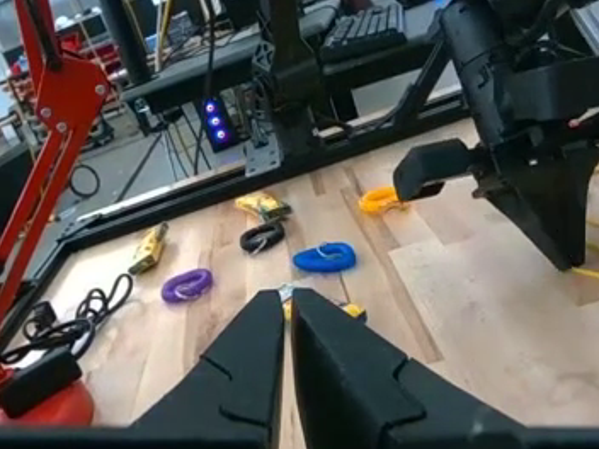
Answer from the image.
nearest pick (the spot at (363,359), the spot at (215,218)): the spot at (363,359)
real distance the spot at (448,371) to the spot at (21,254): 0.296 meters
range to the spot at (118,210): 0.827 meters
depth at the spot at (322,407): 0.083 meters
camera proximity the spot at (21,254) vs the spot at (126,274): the spot at (21,254)
